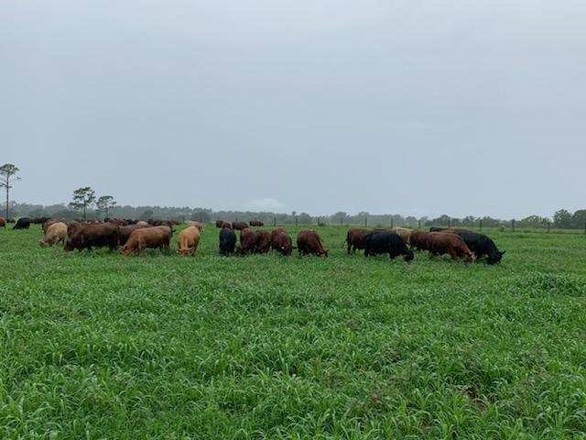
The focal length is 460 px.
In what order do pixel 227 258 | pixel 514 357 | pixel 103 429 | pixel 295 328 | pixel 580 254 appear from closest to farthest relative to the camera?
pixel 103 429 < pixel 514 357 < pixel 295 328 < pixel 227 258 < pixel 580 254

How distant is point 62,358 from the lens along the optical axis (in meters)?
5.48

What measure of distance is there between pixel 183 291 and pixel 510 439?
6454mm

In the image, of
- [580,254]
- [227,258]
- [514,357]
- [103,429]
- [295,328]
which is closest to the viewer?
[103,429]

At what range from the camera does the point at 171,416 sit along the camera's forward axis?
4348mm

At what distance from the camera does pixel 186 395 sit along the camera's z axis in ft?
15.6

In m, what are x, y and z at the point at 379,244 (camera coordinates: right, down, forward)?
(3.19, 0.89, 16.89)

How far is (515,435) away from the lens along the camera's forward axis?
395 cm

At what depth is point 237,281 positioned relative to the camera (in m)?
10.0

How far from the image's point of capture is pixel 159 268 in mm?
12859

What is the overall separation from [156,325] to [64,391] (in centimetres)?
225

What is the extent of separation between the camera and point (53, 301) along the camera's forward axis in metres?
7.84

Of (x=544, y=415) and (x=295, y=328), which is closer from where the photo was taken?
(x=544, y=415)

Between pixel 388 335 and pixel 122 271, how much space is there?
315 inches

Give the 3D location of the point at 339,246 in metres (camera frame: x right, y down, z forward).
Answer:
(2.25, 1.27, 22.33)

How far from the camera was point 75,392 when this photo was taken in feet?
15.2

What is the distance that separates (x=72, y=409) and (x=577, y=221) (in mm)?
58552

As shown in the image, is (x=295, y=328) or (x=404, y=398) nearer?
(x=404, y=398)

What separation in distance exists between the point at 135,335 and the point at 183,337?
64 cm

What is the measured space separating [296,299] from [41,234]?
938 inches

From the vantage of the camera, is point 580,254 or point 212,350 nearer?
point 212,350

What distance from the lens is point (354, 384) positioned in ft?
16.1

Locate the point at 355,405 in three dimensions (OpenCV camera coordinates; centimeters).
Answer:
(61, 179, 443)
